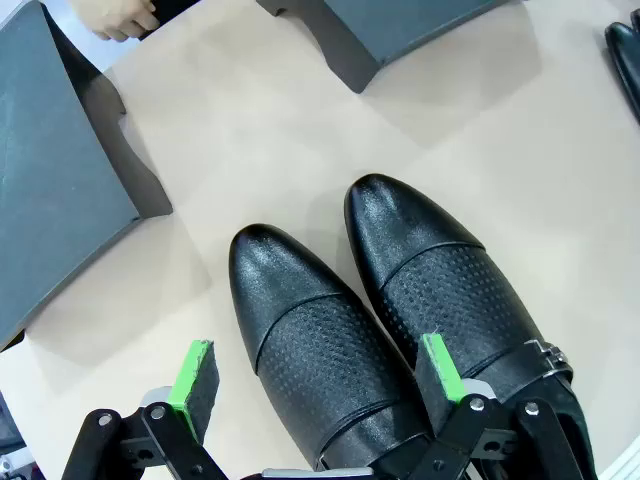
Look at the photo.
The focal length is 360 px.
Identify whichever of the spot at pixel (242,436) and the metal buckle at pixel (546,356) lies farther from the camera.
[1] the metal buckle at pixel (546,356)
[2] the spot at pixel (242,436)
-> 2
Farther one, the spot at pixel (586,69) or the spot at pixel (402,363)?
[1] the spot at pixel (586,69)
[2] the spot at pixel (402,363)
-> 1
Would you say the spot at pixel (434,318) sits under 0.25 meters away from the camera?
[1] No
[2] Yes
-> 2
is the spot at pixel (282,71) further away than 0.65 meters from cam
[1] No
[2] Yes
-> 1
